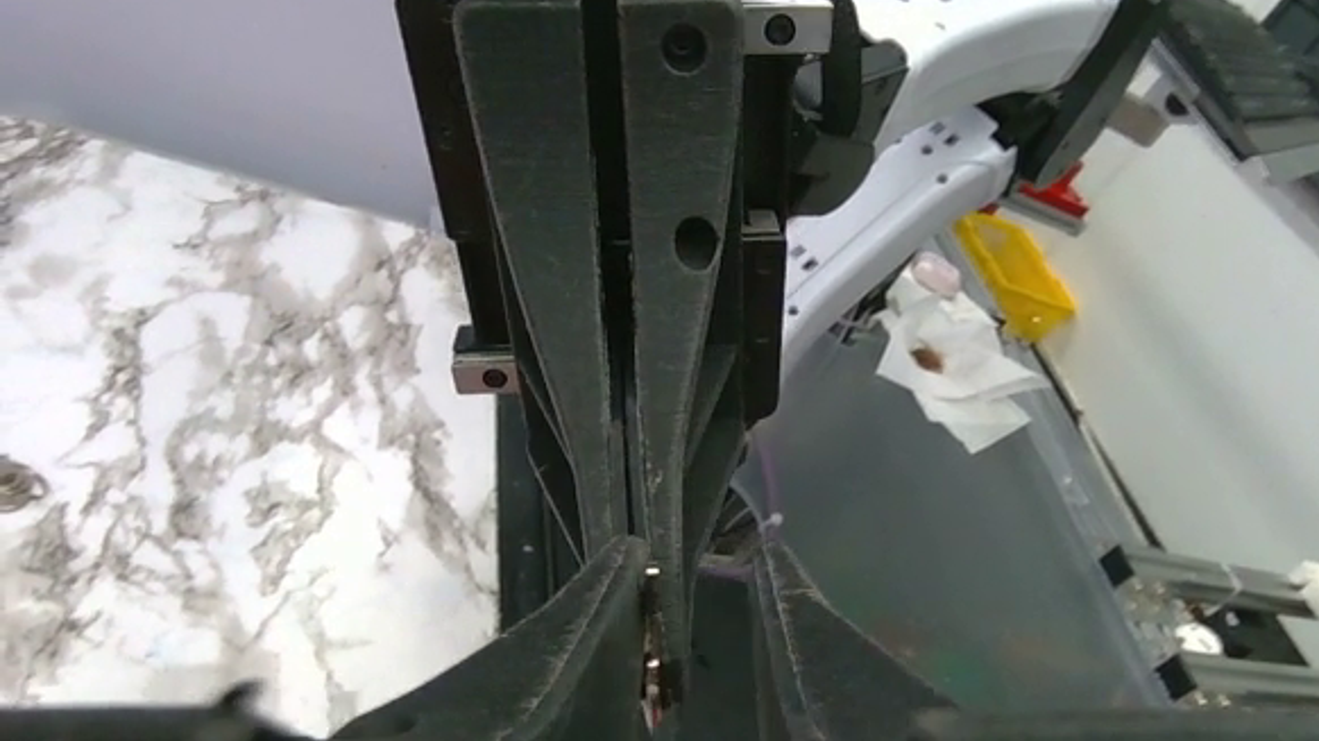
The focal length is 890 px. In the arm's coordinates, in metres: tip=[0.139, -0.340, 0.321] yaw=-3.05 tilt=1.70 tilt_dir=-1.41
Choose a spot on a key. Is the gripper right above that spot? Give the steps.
Key: at (658, 656)
Spot straight below the gripper: (678, 582)
Gap right in the picture ~ 0.000 m
Gap up in the picture ~ -0.010 m
Picture right, in the arm's axes = (cos(yaw), sin(yaw)) = (cos(-3.05), sin(-3.05)) = (-0.996, -0.091)
Picture up, in the arm's axes = (-sin(yaw), cos(yaw)) = (0.091, -0.996)
Move = gap right * picture right + gap up * picture up = 0.000 * (-0.996, -0.091) + (-0.010) * (0.091, -0.996) = (-0.001, 0.010) m
Target = tip + move = (0.139, -0.340) + (-0.001, 0.010) = (0.138, -0.330) m
Length of the move = sqrt((-0.001)**2 + 0.010**2) = 0.010 m
Lined up (within 0.02 m)? 0.010 < 0.02, so yes
